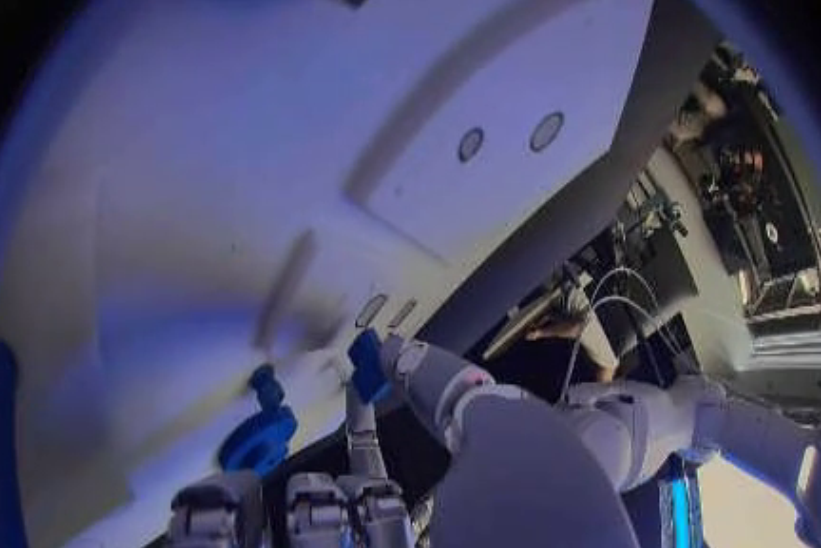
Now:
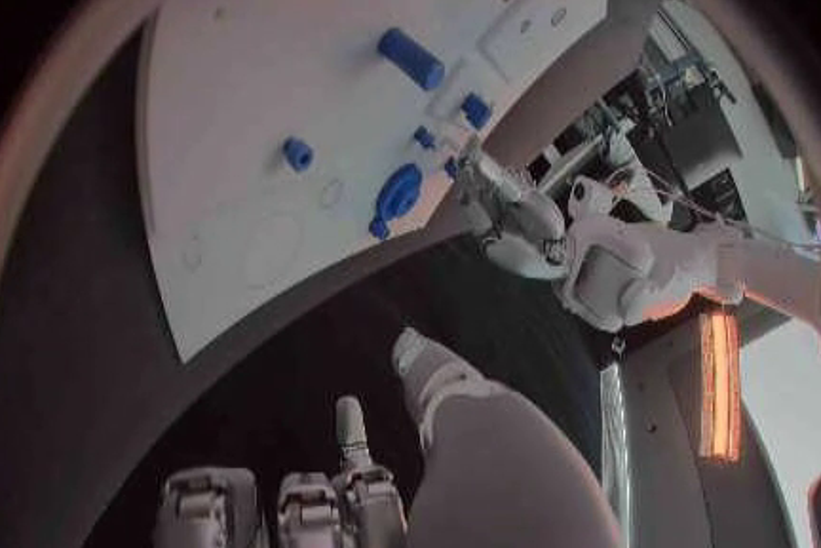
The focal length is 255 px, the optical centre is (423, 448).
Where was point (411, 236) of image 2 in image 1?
[319, 441]
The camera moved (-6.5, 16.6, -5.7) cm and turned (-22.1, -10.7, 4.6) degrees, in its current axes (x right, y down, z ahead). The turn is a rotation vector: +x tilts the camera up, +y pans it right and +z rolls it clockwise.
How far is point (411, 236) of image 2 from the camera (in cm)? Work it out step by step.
Same point in image 1: (319, 441)
Lens distortion: too large to triangulate
Estimated depth ≈ 39.0 cm
